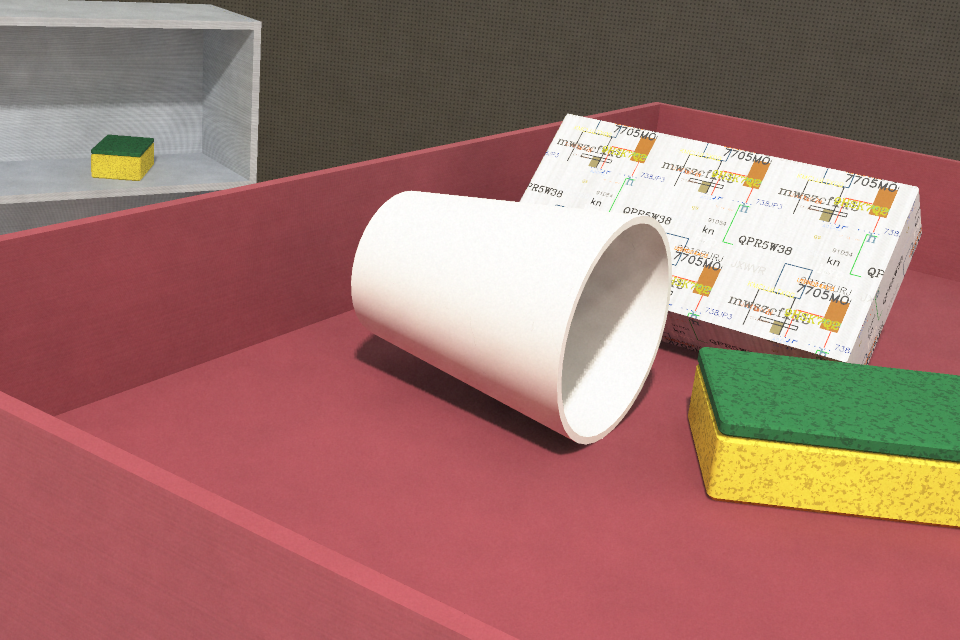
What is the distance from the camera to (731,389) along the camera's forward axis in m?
0.44

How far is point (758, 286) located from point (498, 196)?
0.18 m

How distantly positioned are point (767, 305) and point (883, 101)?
9.255ft

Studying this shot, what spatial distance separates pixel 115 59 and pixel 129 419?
1.44m

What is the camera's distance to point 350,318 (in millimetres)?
565

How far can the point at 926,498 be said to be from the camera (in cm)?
41.9

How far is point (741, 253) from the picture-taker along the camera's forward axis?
1.771 ft

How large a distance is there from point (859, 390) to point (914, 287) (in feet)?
0.92

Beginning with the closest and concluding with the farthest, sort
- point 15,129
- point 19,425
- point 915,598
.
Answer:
point 19,425 < point 915,598 < point 15,129

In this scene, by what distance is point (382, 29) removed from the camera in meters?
3.30

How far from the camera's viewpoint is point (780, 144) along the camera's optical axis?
770 mm

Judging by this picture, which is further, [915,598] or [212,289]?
[212,289]

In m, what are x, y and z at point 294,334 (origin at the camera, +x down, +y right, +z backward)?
(0.007, -0.085, -0.539)

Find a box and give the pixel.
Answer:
(747,237)

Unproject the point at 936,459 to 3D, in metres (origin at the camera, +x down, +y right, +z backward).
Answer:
(0.049, 0.161, -0.414)

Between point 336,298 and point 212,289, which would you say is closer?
point 212,289

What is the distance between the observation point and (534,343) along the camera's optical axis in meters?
0.42

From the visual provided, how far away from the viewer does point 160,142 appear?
183.3 centimetres
